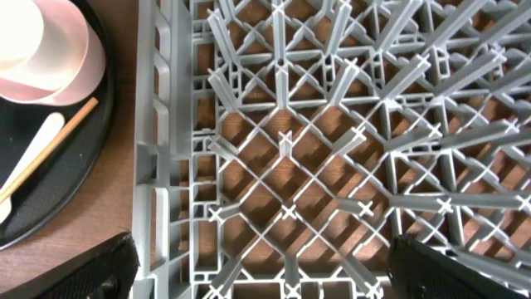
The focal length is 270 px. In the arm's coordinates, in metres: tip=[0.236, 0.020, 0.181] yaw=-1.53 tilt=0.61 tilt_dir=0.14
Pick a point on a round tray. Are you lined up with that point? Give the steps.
Round tray: at (48, 189)
Going straight down, the gripper lands at: (276, 215)
Gap right in the image ≈ -0.257 m
Gap up in the image ≈ 0.025 m
Image right, in the arm's axes = (cos(yaw), sin(yaw)) = (cos(-1.53), sin(-1.53)) = (0.041, -0.999)
Image up, in the arm's axes = (-sin(yaw), cos(yaw)) = (0.999, 0.041)
Move = gap right × image right + gap up × image up = -0.257 × (0.041, -0.999) + 0.025 × (0.999, 0.041) = (0.014, 0.258) m
New position = tip + move = (0.236, 0.020) + (0.014, 0.258) = (0.250, 0.278) m
Distance to move = √(0.014² + 0.258²) = 0.258 m
Lined up (within 0.02 m)? 0.258 ≥ 0.02, so no
